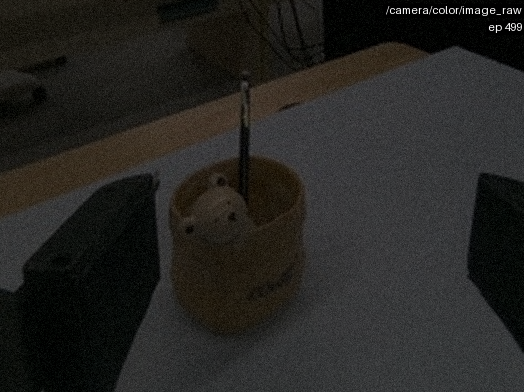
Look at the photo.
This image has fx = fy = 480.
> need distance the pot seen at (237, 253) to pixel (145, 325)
Approx. 3.6 inches.
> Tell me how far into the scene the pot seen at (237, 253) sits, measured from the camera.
Approx. 9.7 inches.
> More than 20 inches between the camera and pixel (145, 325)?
No.
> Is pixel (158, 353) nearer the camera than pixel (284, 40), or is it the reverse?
Pixel (158, 353).
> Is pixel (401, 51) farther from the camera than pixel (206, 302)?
Yes.
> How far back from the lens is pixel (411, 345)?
Approx. 11.0 inches.
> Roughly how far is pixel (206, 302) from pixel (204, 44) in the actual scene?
Approx. 75.8 inches.
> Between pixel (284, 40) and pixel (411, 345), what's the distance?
Approx. 67.1 inches.
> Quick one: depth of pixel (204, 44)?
Approx. 80.5 inches.
